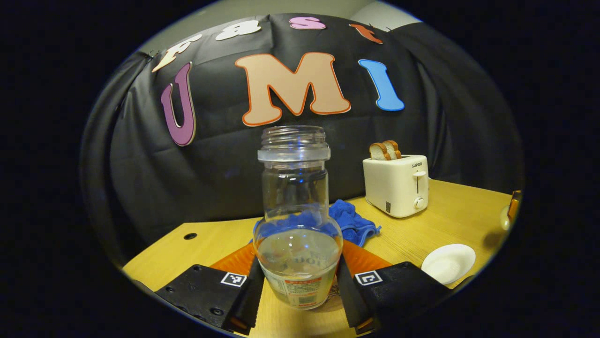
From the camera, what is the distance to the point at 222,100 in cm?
37.5

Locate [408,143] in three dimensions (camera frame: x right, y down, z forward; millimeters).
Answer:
(425, -124, 467)

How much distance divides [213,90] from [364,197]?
667 millimetres

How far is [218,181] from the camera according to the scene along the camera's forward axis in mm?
429

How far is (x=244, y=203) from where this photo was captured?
45.3cm

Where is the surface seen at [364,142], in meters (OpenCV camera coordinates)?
(0.211, -0.111, 0.455)

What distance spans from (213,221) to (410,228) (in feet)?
1.988

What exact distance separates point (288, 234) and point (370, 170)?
1.282 feet

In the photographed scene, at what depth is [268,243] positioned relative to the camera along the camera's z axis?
0.080 metres

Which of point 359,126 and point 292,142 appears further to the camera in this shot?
point 359,126

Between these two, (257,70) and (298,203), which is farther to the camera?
(257,70)

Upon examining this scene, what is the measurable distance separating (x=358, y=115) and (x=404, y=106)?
0.241 m

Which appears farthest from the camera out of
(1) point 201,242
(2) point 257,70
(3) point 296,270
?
(2) point 257,70

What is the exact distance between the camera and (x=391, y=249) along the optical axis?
7.76 inches

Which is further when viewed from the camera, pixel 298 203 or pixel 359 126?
pixel 359 126

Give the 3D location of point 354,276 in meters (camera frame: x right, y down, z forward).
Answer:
(0.031, 0.068, 0.062)

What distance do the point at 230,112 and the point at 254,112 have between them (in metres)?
0.076

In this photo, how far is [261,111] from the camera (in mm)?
396

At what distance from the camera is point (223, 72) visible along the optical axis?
352 millimetres

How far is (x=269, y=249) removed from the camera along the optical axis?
0.078 metres

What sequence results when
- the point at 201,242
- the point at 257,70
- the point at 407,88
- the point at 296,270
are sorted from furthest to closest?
the point at 407,88 → the point at 257,70 → the point at 201,242 → the point at 296,270

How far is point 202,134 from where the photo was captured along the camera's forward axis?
1.283 feet

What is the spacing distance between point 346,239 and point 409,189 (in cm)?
18.8
